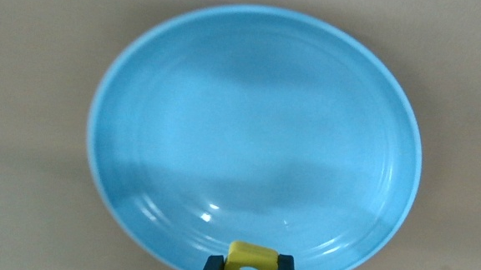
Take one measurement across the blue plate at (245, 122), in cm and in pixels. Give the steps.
Real size ≈ 19.0 cm
Edge pixels: (89, 131), (421, 155)
Size in pixels = sqrt((421 - 89)^2 + (155 - 131)^2) = 333 px
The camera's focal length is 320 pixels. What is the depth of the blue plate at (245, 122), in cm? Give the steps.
Depth = focal length * real size / size in pixels = 320 * 19.0 / 333 = 18.3 cm
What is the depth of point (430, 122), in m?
0.199
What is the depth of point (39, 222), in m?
0.260
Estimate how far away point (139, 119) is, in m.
0.199
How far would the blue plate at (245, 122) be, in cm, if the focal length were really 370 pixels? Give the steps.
Depth = focal length * real size / size in pixels = 370 * 19.0 / 333 = 21.1 cm
